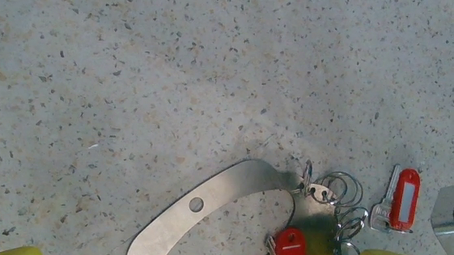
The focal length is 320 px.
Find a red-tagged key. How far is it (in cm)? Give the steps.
Pixel: (408, 185)
Opposite edges: (399, 230), (410, 169)
Apparent size = √((410 − 399)² + (230 − 169)²) = 62 px
Actual size ≈ 4.7 cm
Distance from the camera = focal length × actual size / apparent size = 320 × 4.7 / 62 = 24.3 cm
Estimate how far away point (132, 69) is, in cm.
17.2
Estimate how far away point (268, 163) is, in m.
0.203
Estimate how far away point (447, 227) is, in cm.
12.7
